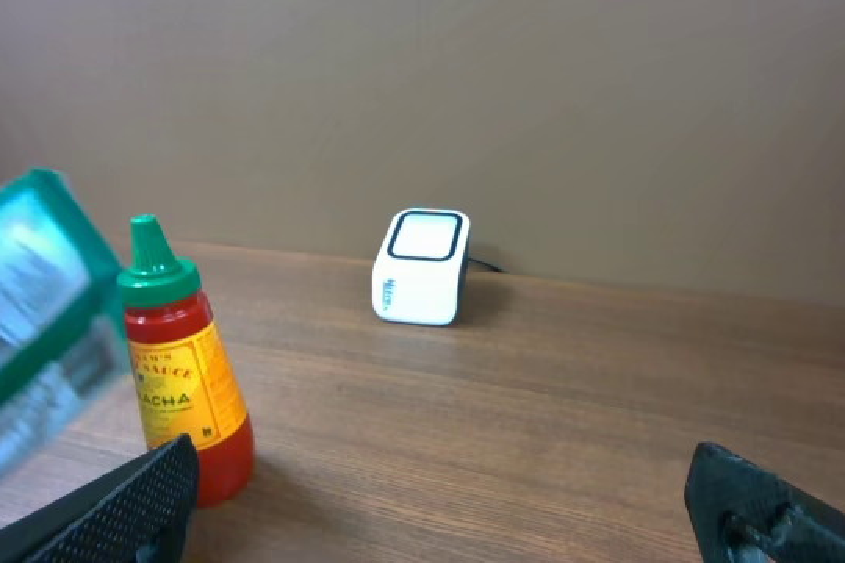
> Relative to my fingertips, how far to the side is the bottle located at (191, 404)? No need to be exact.
14 centimeters left
> Compute the distance along the gripper's forward axis from the finger tips to the bottle. No need to be exact.
16 centimeters
